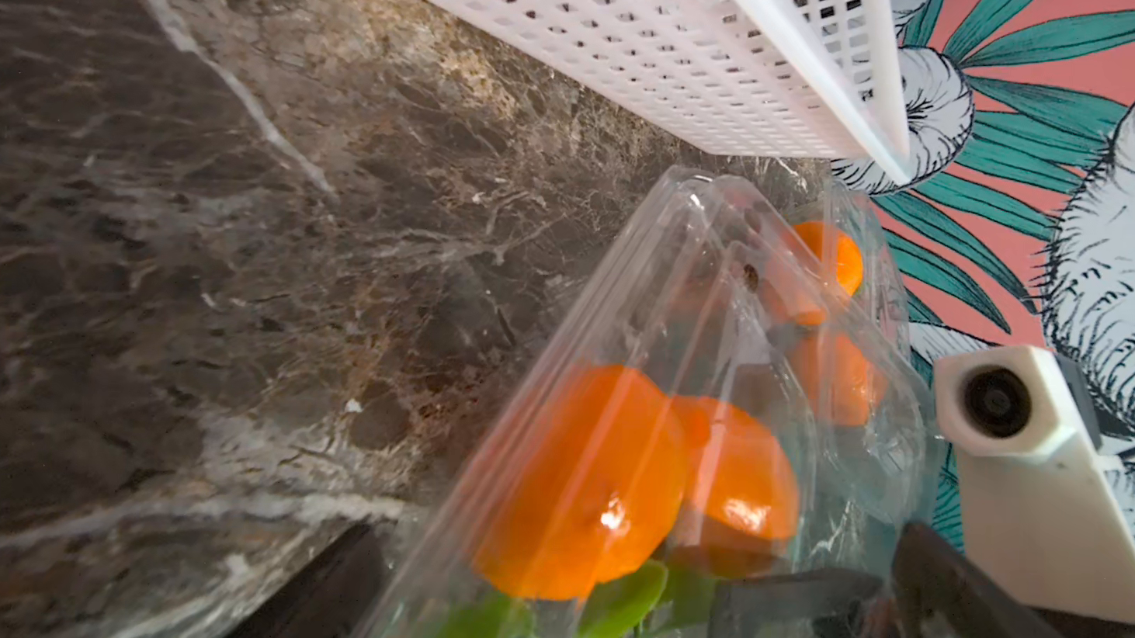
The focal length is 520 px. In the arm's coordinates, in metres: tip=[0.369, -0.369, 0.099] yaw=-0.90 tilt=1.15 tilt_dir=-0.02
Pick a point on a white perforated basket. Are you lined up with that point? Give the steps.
White perforated basket: at (649, 1)
Spot straight below the gripper: (391, 516)
Gap right in the picture: about 0.007 m
Gap up in the picture: about 0.122 m
Picture right, in the arm's axes = (cos(yaw), sin(yaw)) = (cos(-0.90), sin(-0.90)) = (0.622, -0.783)
Picture up, in the arm's axes = (-sin(yaw), cos(yaw)) = (0.783, 0.622)
Move = gap right * picture right + gap up * picture up = 0.007 * (0.622, -0.783) + 0.122 * (0.783, 0.622) = (0.100, 0.070) m
Goal = tip + move = (0.369, -0.369) + (0.100, 0.070) = (0.469, -0.299) m
Distance to move = sqrt(0.100^2 + 0.070^2) = 0.122 m
Lined up (within 0.02 m)? 0.122 >= 0.02, so no
